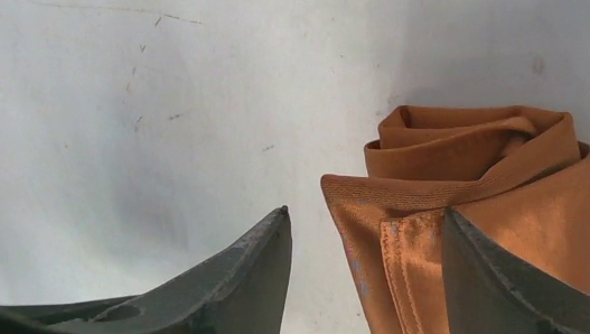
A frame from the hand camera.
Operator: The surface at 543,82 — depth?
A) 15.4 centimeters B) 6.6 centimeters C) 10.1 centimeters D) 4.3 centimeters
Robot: A
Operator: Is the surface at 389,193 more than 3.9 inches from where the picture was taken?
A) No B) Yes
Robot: B
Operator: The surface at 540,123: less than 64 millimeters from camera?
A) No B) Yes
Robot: A
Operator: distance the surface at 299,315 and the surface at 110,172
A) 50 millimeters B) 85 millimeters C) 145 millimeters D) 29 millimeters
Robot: C
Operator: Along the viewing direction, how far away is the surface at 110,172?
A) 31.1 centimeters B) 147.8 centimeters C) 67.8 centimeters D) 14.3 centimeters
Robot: A
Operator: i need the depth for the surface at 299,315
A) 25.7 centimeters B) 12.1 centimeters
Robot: A
